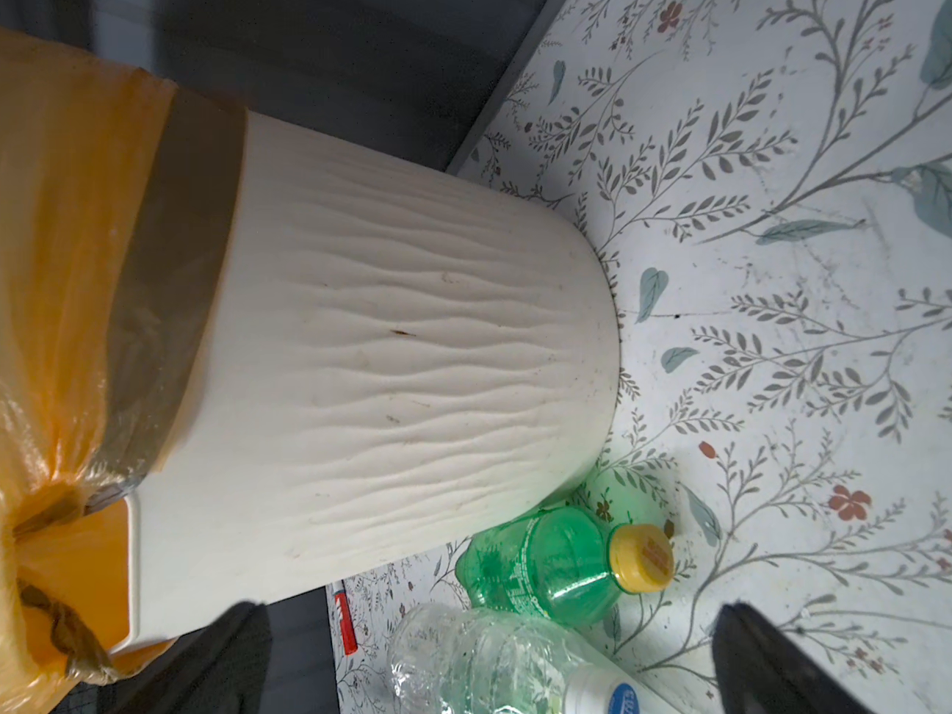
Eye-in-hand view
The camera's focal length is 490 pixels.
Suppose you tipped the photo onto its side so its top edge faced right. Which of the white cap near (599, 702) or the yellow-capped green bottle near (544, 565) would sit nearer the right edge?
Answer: The yellow-capped green bottle.
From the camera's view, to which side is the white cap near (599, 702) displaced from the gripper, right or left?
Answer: Right.
